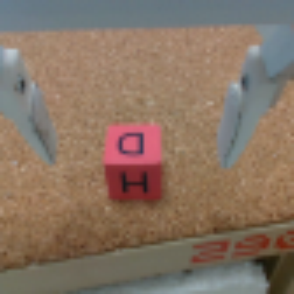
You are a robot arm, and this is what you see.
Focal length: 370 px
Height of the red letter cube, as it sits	35 millimetres
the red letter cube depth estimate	224 millimetres
